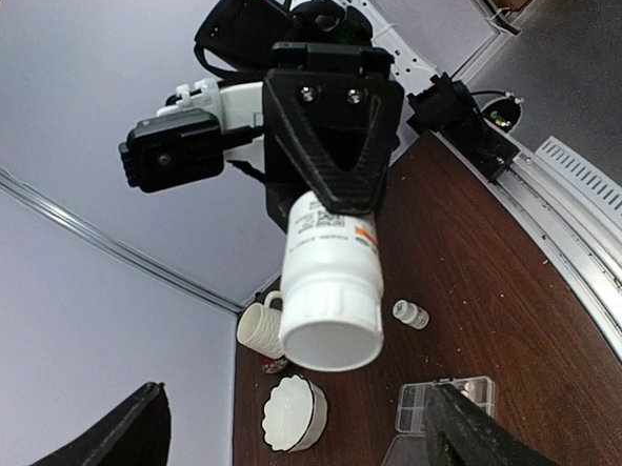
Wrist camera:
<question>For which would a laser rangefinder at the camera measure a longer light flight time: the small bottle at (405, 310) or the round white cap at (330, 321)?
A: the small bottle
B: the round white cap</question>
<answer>A</answer>
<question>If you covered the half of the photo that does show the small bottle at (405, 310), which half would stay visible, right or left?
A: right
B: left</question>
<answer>B</answer>
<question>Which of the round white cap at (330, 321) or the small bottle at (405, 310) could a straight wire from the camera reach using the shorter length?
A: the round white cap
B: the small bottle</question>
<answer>A</answer>
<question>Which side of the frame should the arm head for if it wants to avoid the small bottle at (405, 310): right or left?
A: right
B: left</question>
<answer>B</answer>
